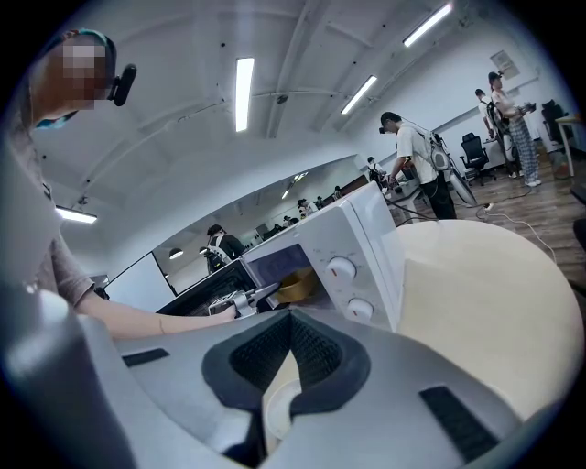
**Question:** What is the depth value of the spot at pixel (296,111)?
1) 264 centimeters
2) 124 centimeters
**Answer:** 1)

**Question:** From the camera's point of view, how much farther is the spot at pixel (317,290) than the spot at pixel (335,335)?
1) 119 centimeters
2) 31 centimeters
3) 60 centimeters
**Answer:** 2)

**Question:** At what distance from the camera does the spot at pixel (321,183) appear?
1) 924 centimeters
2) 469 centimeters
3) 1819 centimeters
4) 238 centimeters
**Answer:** 2)

